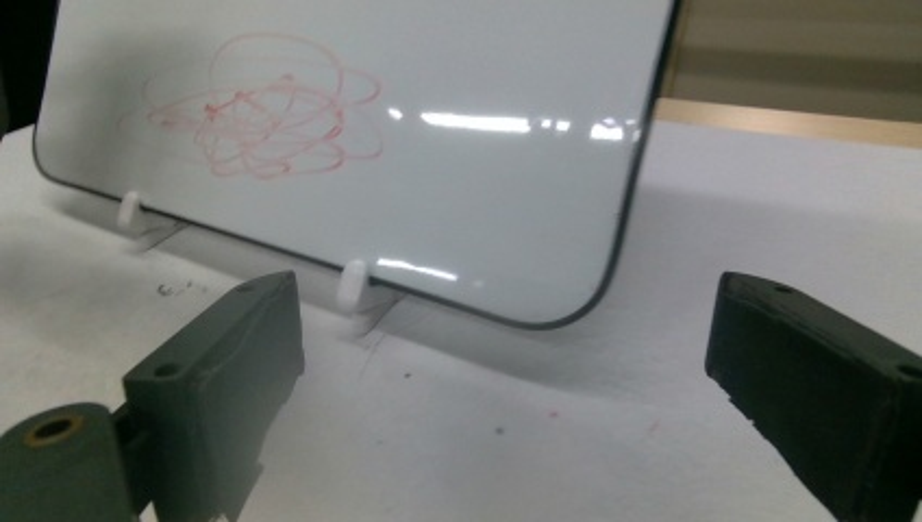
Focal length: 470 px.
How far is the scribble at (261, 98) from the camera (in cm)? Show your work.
True size ≈ 7.6 cm
Endpoints: (259, 36), (264, 177)
Size in pixels = √((264 - 259)² + (177 - 36)²) = 141 px
Depth = focal length × true size / size in pixels = 470 × 7.6 / 141 = 25.3 cm
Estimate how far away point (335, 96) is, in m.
0.23
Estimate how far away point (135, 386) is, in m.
0.06
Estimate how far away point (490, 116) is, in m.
0.19
